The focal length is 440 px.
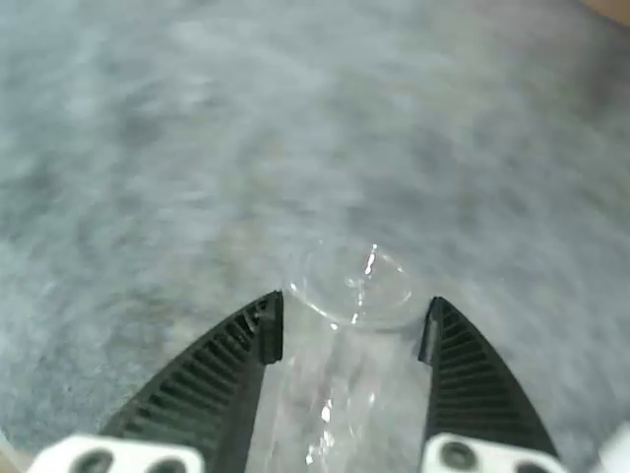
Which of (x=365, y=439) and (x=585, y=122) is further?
(x=365, y=439)

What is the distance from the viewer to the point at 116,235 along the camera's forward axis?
170 mm

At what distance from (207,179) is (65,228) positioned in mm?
59

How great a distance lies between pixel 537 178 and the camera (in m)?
0.156

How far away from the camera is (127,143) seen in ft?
0.533

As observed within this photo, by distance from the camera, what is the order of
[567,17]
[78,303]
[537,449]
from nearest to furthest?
[537,449], [567,17], [78,303]

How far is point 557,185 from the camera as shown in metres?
0.157

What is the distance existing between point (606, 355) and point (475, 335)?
9.8 cm

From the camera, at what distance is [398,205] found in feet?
0.531

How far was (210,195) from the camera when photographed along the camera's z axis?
165mm

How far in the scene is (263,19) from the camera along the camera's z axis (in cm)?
15.1

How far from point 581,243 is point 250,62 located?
13.5 cm

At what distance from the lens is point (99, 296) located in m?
0.176

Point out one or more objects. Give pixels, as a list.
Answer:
- clear plastic bottle (340,356)

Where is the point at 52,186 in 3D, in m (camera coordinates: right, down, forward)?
(-0.103, -0.019, 0.168)

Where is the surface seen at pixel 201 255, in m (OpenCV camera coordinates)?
(-0.048, 0.007, 0.171)

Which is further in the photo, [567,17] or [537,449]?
[567,17]

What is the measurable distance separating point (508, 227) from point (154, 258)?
0.438ft
